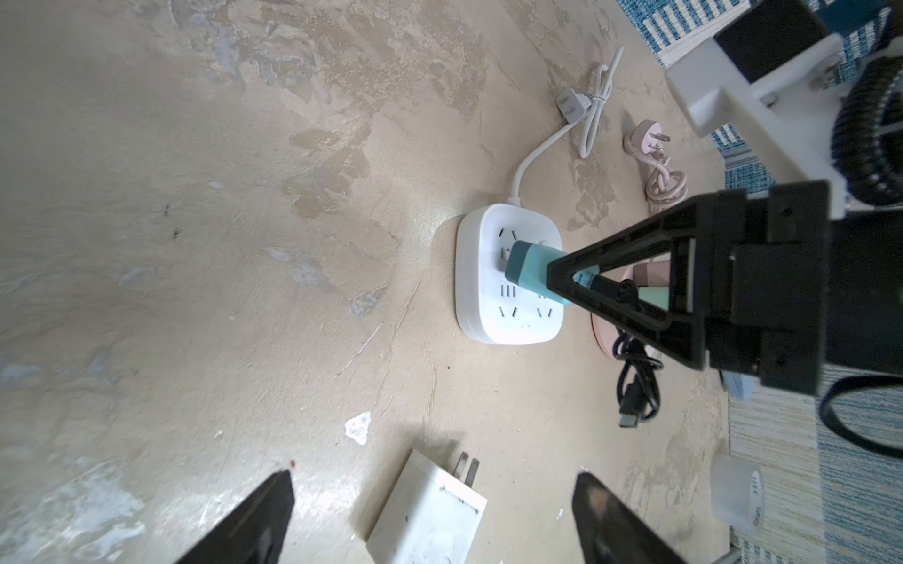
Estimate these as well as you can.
With view-space z negative in front of the camera, would the white square power strip at (503, 314) or the plug at (572, 102) have a z of greater magnitude? Choose the white square power strip at (503, 314) or the plug at (572, 102).
(A) the white square power strip (B) the plug
B

A robot must accept the correct claim about distance to the camera. Which does it accept: the white square power strip at (503, 314) is nearer or the plug at (572, 102) is nearer?
(A) the white square power strip is nearer (B) the plug is nearer
A

